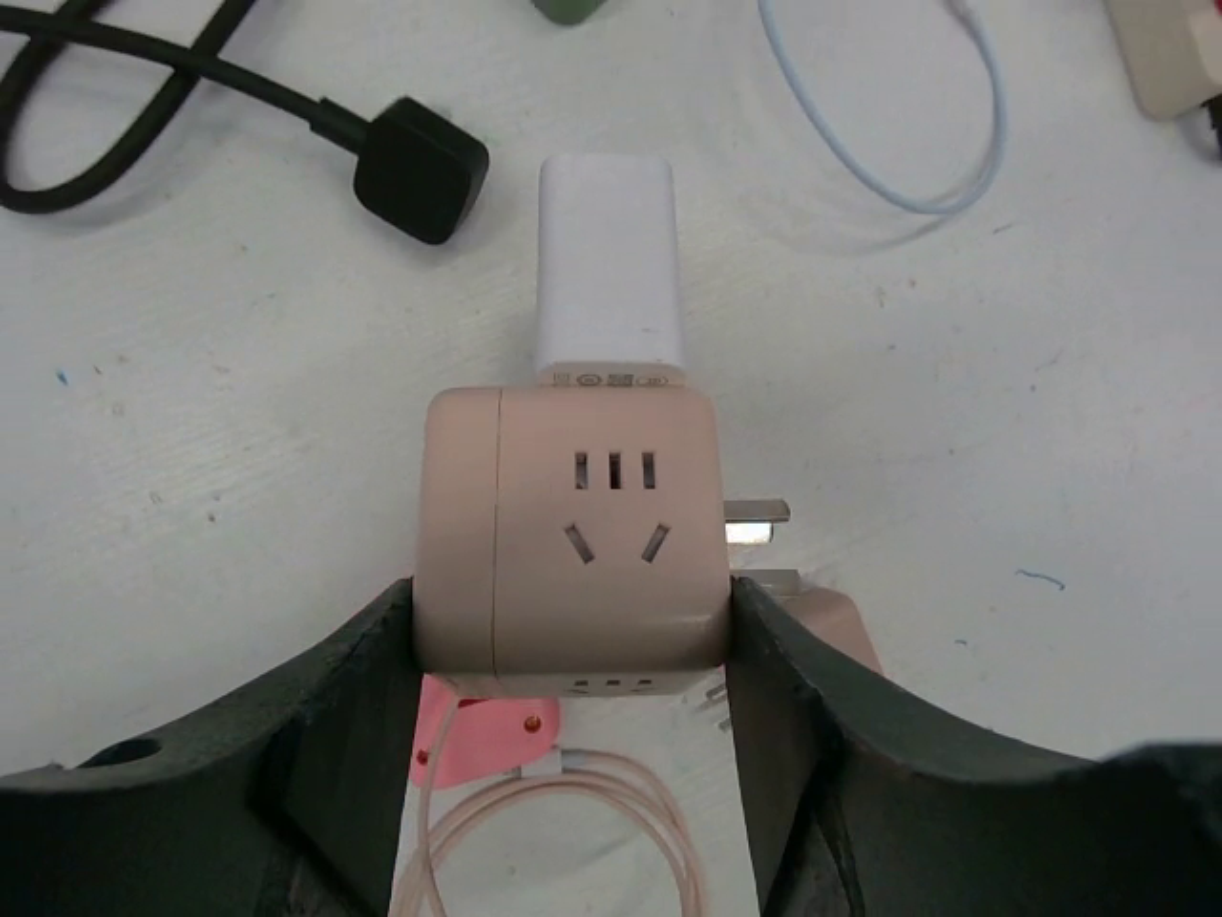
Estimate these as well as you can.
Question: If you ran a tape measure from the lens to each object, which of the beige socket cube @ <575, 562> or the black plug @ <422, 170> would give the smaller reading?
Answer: the beige socket cube

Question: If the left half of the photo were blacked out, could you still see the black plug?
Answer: no

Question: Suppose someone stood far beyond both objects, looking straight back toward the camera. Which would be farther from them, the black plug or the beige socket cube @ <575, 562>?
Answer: the beige socket cube

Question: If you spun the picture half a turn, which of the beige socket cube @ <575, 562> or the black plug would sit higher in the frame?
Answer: the beige socket cube

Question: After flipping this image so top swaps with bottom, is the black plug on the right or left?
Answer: left

